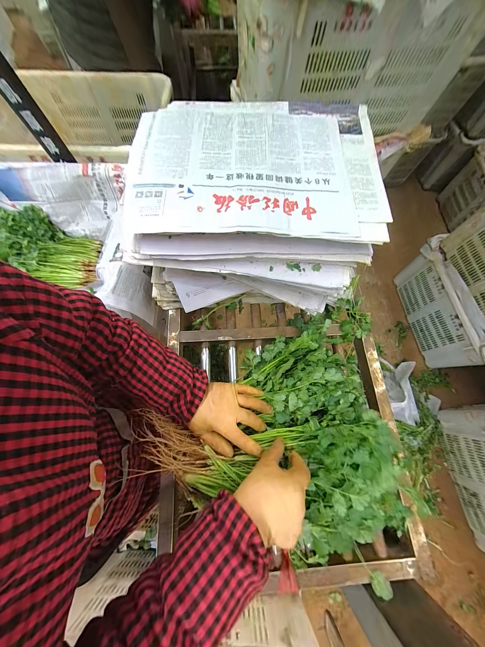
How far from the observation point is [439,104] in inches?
49.96

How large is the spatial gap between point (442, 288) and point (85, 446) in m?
1.541

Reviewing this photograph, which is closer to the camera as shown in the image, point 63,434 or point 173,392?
point 63,434

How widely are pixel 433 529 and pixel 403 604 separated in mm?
1146

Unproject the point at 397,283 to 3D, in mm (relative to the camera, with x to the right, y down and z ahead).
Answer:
(1022, -261, 1458)

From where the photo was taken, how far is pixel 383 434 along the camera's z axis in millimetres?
332

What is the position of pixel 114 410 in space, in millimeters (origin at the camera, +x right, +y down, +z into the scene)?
(-228, 155, 395)

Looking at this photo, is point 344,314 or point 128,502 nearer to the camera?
point 128,502

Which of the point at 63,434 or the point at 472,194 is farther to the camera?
the point at 472,194

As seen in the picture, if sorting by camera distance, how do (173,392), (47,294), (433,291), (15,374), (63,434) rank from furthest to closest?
(433,291)
(173,392)
(47,294)
(63,434)
(15,374)

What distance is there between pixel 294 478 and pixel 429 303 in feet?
4.529

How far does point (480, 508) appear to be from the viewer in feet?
3.360

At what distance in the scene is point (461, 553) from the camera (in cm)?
108.7

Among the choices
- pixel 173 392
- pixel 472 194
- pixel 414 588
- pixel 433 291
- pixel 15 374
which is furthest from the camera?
pixel 472 194

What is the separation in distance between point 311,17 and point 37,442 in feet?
2.988

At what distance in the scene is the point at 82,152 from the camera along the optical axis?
0.714 m

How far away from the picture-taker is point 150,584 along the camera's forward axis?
235 millimetres

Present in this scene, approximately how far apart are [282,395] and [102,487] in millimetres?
275

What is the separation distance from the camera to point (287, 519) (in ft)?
0.883

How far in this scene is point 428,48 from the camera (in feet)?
2.026

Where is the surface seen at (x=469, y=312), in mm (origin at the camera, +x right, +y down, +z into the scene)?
(1043, -49, 1018)

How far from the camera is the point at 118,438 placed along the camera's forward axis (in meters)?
0.384

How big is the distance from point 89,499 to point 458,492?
67.32 inches
